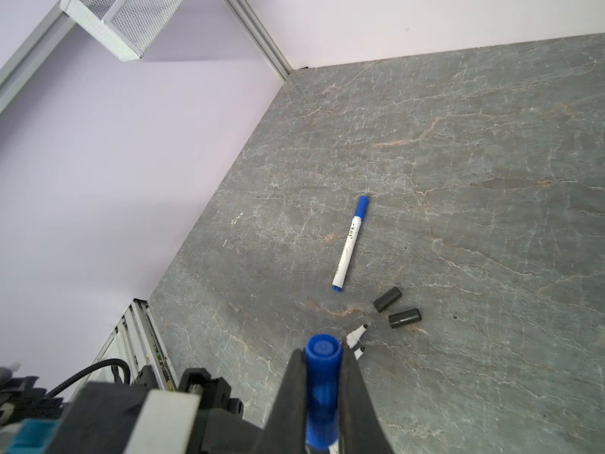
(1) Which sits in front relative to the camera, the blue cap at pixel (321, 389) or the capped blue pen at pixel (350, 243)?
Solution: The blue cap
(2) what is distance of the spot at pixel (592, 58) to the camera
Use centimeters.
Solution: 27.4 centimeters
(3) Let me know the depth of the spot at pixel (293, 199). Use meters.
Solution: 0.494 meters
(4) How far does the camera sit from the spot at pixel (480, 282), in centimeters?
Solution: 26.2 centimeters
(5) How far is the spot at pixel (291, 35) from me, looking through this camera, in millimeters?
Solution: 623 millimeters
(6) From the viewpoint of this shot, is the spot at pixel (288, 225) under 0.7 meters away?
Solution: Yes
